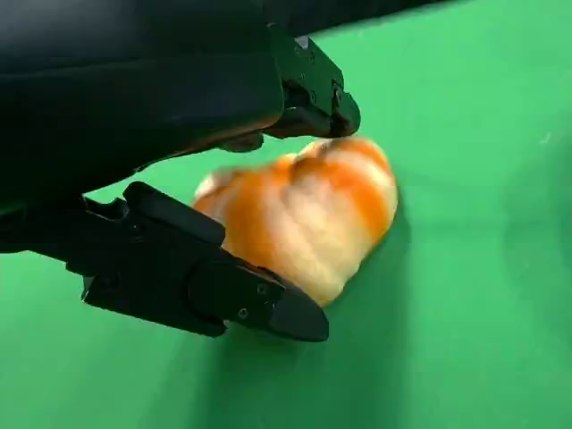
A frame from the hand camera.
ok so point (213, 281) and point (531, 236), which one is further away from the camera in this shot
point (531, 236)
Point to the bread, then give the depth in inches.
(312, 215), 5.3 inches
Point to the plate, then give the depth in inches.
can't see any plate
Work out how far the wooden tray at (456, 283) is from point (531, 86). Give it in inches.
no wooden tray in this image
What distance separates point (492, 317) from the camera (inches)?
roughly 4.7 inches
